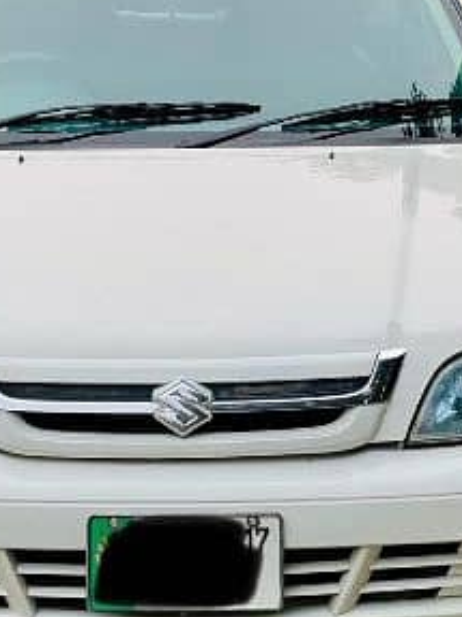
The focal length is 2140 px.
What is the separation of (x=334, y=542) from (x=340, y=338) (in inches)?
13.5

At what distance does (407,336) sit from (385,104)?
1131 millimetres

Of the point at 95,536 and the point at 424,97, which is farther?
the point at 424,97

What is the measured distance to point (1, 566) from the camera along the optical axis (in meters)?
3.52

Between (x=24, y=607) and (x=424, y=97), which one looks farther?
(x=424, y=97)

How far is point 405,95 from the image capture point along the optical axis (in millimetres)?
4677

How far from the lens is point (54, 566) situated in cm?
352

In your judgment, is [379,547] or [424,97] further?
[424,97]

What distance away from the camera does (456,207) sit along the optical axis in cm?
410

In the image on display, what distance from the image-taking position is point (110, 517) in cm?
346

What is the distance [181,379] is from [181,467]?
0.14 meters

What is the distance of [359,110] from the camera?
15.1 feet

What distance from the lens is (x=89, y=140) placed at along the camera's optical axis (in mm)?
4444

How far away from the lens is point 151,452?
3.50 meters

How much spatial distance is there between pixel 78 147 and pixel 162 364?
3.28ft

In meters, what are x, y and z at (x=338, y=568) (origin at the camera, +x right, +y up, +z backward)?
(0.18, -0.43, -3.53)

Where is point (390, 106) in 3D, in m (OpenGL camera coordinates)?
(0.35, 0.44, -4.63)

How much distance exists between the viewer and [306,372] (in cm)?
353

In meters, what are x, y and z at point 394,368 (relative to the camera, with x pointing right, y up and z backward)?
(0.27, -0.10, -3.57)

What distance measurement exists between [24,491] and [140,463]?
0.19m

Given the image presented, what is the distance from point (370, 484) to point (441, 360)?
266 millimetres
